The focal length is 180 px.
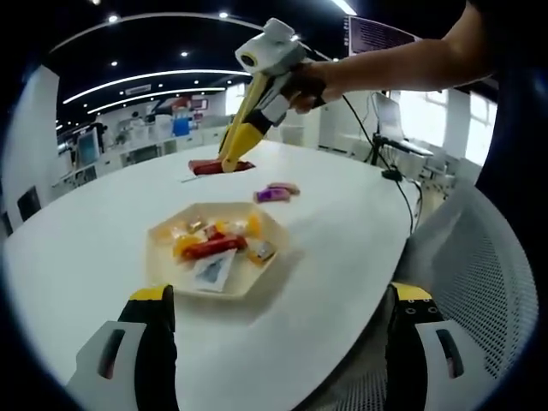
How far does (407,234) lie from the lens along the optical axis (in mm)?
310

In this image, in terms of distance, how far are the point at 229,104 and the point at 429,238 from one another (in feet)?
20.143

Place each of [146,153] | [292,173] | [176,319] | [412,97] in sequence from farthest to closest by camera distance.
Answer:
[412,97], [146,153], [292,173], [176,319]

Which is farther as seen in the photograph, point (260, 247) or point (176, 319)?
point (260, 247)

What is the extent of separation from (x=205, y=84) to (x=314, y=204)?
21.097ft

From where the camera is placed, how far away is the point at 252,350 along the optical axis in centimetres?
13.6

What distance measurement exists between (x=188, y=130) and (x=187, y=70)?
10.651 feet

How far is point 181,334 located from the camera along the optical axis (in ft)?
0.450

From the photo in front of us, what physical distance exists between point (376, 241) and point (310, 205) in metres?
0.168

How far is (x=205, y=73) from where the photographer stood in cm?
411.1

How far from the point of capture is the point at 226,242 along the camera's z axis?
0.813 ft

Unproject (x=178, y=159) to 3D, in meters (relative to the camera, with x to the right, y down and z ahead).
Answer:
(-0.516, -0.252, 0.797)

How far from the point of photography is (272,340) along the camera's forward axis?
5.81 inches

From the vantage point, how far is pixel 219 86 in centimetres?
481.0

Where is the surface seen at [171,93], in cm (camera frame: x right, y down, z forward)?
(-351.1, -374.3, 421.1)

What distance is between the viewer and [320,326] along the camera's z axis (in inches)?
6.37

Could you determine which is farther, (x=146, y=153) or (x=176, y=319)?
(x=146, y=153)
